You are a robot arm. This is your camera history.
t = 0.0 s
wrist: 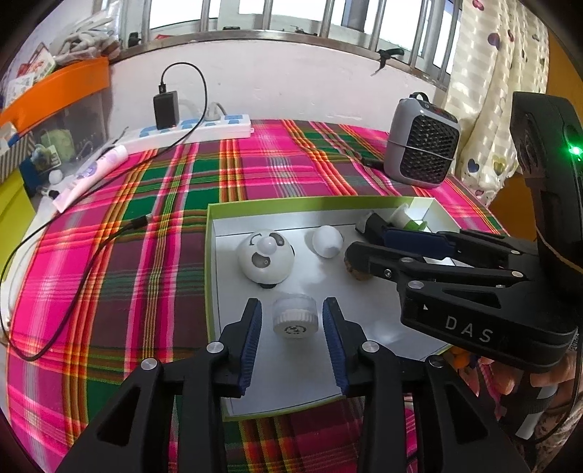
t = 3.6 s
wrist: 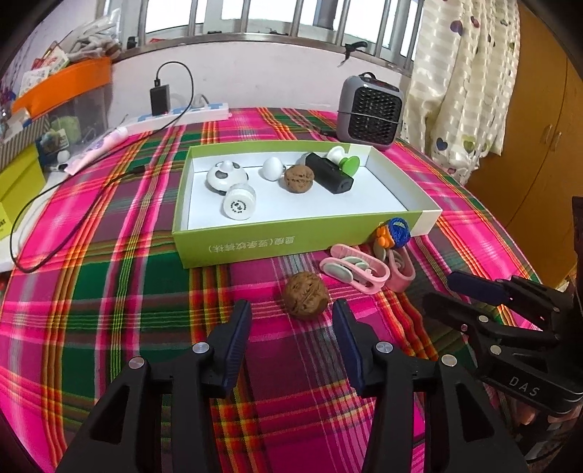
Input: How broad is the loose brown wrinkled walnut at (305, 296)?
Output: around 2.7 cm
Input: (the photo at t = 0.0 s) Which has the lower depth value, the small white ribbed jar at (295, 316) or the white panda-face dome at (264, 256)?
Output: the small white ribbed jar
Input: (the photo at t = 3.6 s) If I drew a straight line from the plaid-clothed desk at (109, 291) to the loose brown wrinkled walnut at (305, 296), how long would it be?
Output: around 14.7 cm
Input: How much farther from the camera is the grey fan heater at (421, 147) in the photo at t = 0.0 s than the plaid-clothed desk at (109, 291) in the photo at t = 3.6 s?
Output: 12.4 cm
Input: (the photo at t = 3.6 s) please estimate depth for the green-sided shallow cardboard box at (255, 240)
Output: around 14.7 cm
